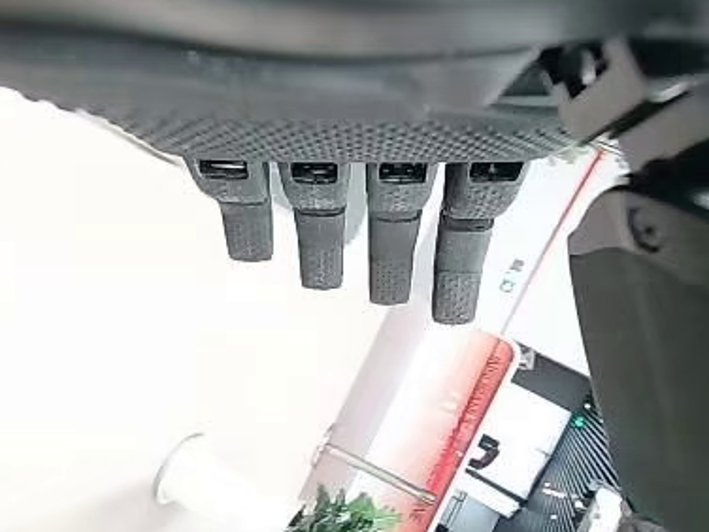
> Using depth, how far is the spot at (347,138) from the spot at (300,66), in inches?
Somewhere around 0.9 in.
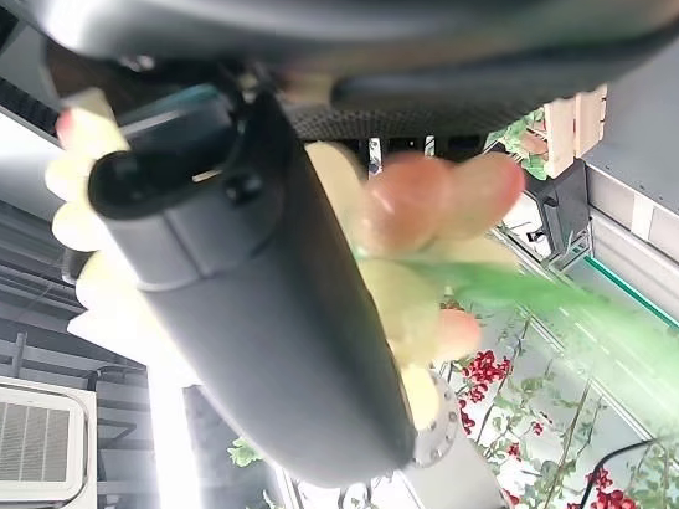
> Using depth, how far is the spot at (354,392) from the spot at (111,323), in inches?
Somewhere around 2.9 in.
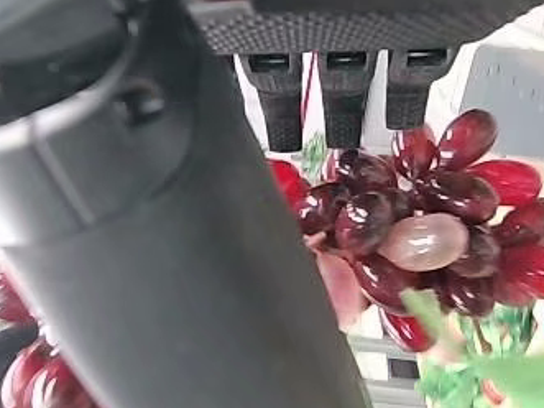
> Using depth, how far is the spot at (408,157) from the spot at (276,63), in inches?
Somewhere around 2.6 in.
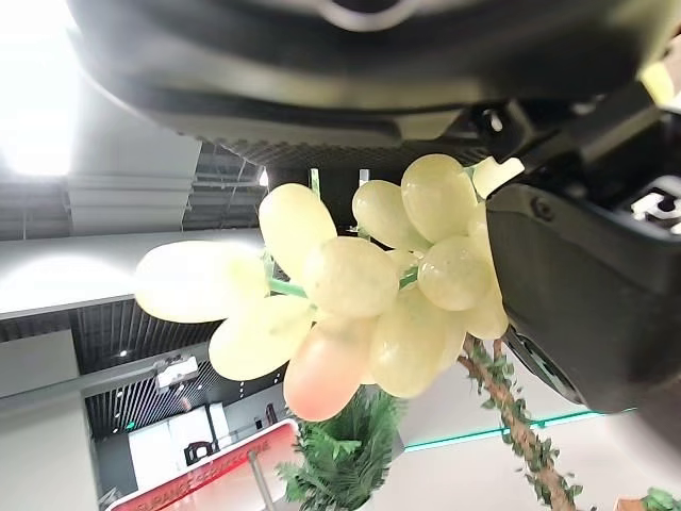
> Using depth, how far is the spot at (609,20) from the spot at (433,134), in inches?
Somewhere around 1.1 in.
